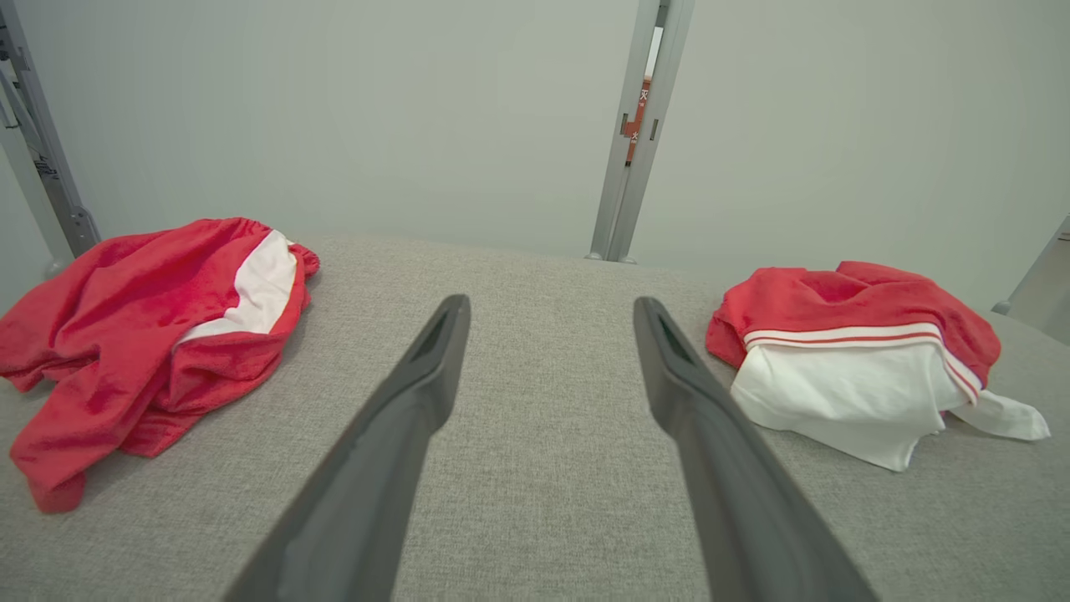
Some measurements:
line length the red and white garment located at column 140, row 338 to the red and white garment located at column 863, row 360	41 cm.
